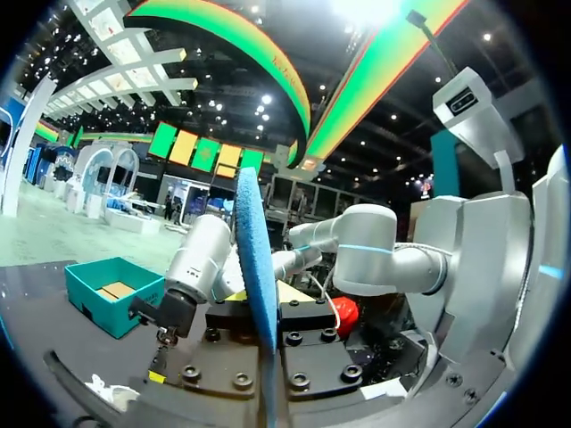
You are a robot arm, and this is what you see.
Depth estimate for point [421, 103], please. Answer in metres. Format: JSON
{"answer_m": 3.33}
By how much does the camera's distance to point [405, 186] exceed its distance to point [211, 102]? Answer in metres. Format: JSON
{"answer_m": 1.24}
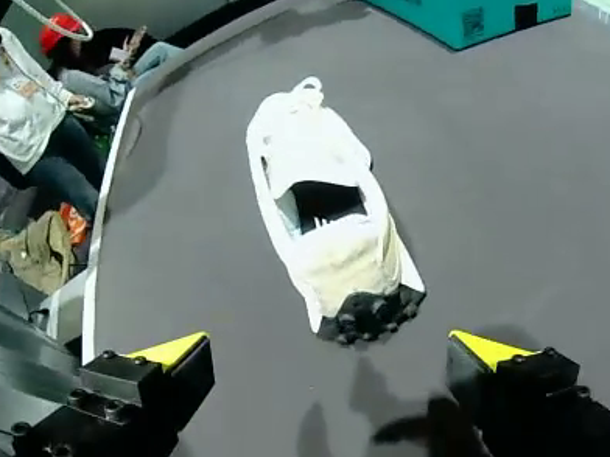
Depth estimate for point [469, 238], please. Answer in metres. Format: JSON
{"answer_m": 0.25}
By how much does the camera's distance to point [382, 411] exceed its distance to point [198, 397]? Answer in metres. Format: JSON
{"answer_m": 0.11}
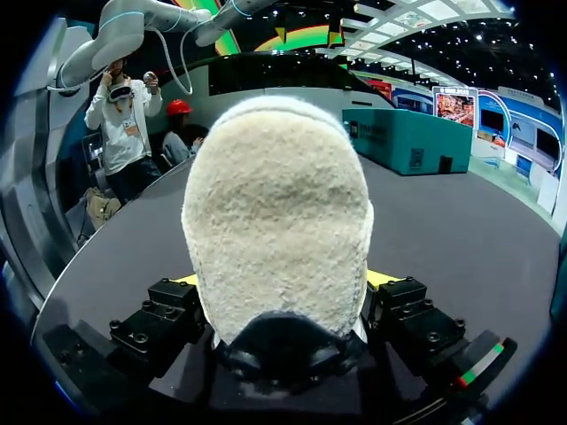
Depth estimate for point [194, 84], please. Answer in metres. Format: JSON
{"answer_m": 1.96}
